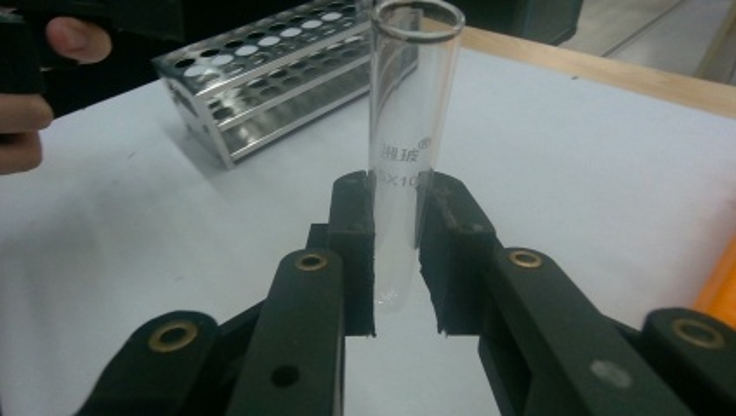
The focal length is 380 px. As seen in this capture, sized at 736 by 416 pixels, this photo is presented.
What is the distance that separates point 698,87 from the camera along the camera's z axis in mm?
373

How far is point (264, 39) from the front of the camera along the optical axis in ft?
1.122

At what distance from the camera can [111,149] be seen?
0.371 meters

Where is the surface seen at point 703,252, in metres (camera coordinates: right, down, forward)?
(0.198, 0.026, 0.220)

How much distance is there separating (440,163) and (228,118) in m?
0.176

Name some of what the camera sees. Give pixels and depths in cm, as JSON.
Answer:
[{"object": "metal rack", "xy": [278, 78], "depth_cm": 33.3}]

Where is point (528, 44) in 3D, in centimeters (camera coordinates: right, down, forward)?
(20.7, -21.0, 48.2)

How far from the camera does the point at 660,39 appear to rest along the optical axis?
6.247ft

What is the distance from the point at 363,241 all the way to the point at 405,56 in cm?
3.6

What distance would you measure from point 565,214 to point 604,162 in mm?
68

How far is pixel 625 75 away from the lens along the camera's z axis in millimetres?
405

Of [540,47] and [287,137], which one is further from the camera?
[540,47]

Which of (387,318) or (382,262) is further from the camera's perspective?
(387,318)

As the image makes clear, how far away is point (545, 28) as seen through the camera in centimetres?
165.9

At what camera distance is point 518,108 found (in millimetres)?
347

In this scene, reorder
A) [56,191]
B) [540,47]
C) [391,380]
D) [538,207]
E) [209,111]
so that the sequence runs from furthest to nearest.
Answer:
1. [540,47]
2. [56,191]
3. [209,111]
4. [538,207]
5. [391,380]

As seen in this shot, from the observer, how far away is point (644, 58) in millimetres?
1785

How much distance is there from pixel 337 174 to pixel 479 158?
0.379ft
